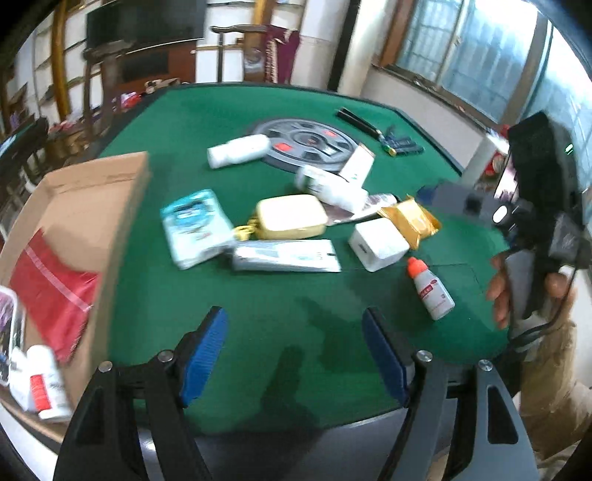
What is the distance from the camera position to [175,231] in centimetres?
18.4

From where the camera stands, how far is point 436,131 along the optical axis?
1192mm

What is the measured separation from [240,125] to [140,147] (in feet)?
0.627

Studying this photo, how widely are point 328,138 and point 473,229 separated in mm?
318

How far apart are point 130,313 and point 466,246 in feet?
1.411

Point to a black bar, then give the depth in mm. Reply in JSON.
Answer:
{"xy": [357, 123], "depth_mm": 459}

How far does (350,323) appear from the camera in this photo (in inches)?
7.29

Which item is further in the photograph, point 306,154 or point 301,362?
point 306,154

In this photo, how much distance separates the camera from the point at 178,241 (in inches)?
7.03

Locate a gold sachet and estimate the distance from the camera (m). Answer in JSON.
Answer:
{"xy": [411, 219], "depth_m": 0.244}

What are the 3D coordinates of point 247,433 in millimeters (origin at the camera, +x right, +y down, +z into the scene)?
(-34, 130, 119)

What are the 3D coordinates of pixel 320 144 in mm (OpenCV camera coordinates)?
(43, -182, 366)

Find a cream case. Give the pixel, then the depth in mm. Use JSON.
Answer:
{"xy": [291, 217], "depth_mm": 221}

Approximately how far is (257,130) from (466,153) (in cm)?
133.1

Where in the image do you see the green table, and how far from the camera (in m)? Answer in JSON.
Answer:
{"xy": [258, 315], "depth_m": 0.177}

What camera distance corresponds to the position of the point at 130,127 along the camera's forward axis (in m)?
0.349

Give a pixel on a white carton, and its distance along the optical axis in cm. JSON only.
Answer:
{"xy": [357, 162], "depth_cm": 30.0}

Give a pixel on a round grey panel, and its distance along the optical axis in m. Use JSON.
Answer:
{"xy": [306, 142], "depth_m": 0.363}

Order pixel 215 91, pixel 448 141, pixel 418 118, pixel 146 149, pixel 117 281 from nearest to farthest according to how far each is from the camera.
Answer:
pixel 117 281
pixel 146 149
pixel 215 91
pixel 448 141
pixel 418 118

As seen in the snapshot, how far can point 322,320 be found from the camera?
0.183 meters

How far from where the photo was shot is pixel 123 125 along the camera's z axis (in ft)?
1.158

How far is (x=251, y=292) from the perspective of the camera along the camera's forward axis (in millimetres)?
188

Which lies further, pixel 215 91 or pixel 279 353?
pixel 215 91
